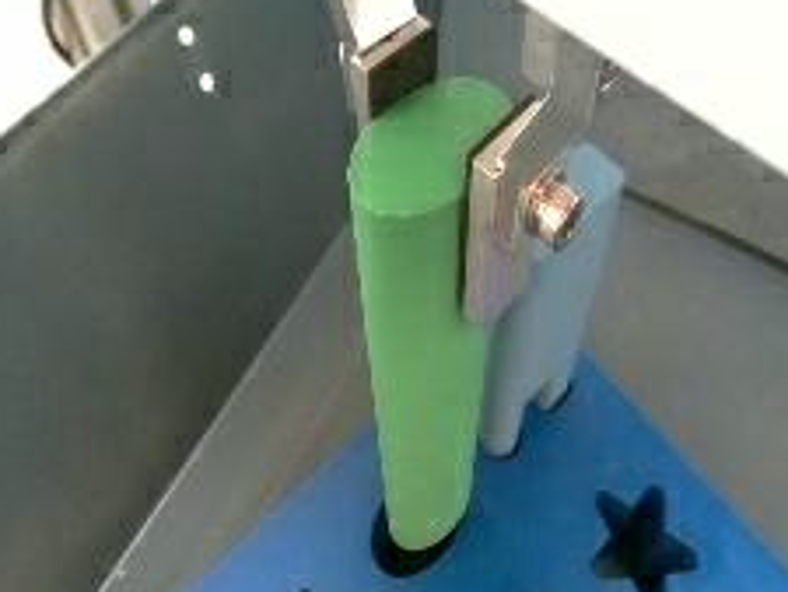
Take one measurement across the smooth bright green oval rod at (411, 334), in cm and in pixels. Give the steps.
Real span ≈ 14.3 cm
Edge pixels: (392, 532), (435, 86)
Span in the image = √((435 - 392)² + (532 - 86)²) = 448 px
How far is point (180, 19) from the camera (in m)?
0.267
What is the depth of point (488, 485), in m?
0.251
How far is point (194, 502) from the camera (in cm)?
30.3
